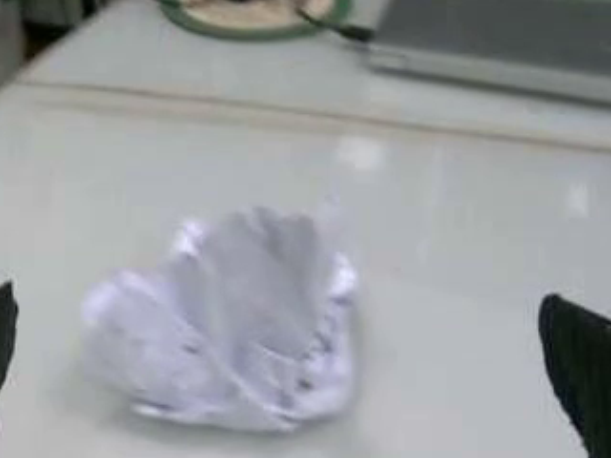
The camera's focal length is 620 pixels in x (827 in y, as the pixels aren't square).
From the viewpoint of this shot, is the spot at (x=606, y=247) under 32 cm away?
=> no
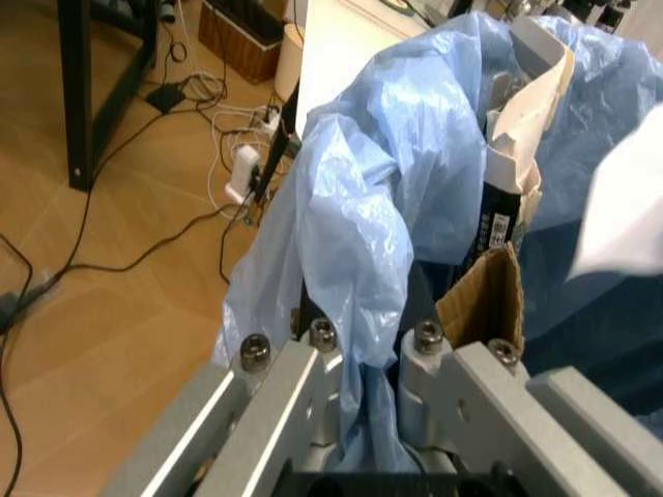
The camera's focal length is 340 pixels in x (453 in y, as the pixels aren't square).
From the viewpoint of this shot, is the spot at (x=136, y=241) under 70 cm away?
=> no
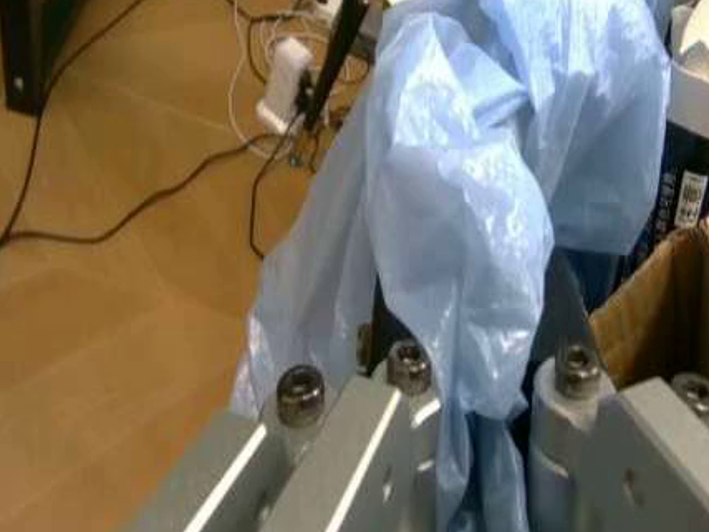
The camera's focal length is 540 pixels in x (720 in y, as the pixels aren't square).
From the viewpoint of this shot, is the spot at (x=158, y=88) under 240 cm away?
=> yes
